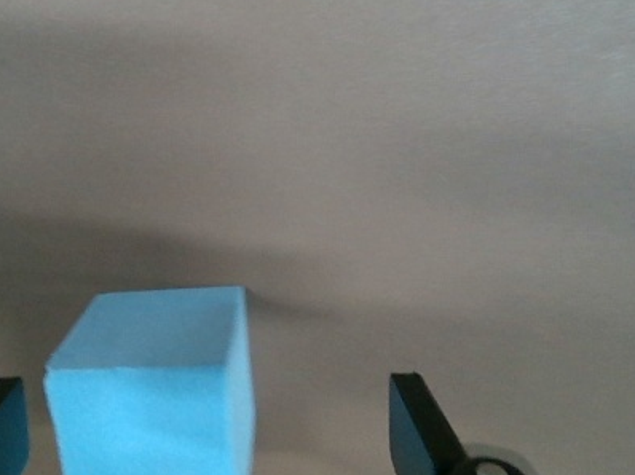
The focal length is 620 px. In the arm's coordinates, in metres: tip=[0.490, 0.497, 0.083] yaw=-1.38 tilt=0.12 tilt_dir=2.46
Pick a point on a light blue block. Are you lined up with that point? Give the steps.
Light blue block: pixel (147, 384)
Where the gripper would land: (240, 270)
Gap right in the picture ≈ -0.023 m
Gap up in the picture ≈ -0.013 m
Picture right, in the arm's axes = (cos(yaw), sin(yaw)) = (cos(-1.38), sin(-1.38)) = (0.190, -0.982)
Picture up, in the arm's axes = (-sin(yaw), cos(yaw)) = (0.982, 0.190)
Move = gap right × picture right + gap up × picture up = -0.023 × (0.190, -0.982) + (-0.013) × (0.982, 0.190) = (-0.017, 0.020) m
Goal = tip + move = (0.490, 0.497) + (-0.017, 0.020) = (0.473, 0.517) m
Length of the move = √((-0.017)² + 0.020²) = 0.026 m
Lined up (within 0.02 m)? 0.026 ≥ 0.02, so no
